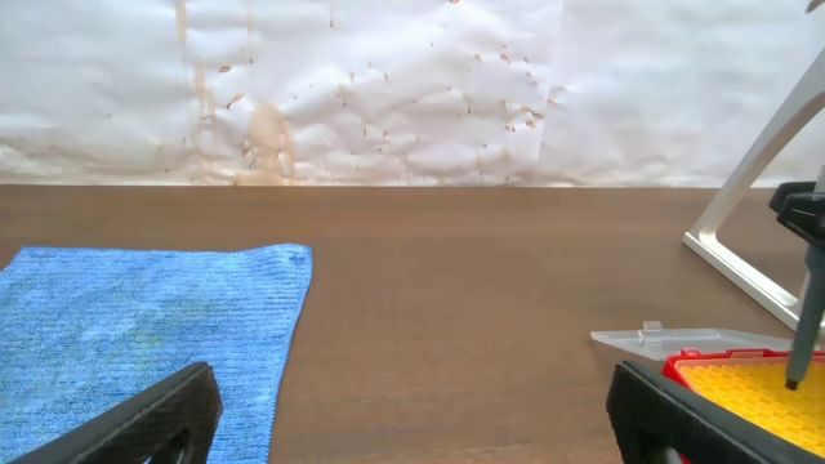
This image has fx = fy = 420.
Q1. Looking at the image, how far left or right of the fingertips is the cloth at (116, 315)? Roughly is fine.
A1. Left: 26 cm.

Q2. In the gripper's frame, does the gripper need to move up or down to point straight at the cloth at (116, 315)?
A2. Down.

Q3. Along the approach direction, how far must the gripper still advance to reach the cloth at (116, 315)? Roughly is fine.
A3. 20 cm.

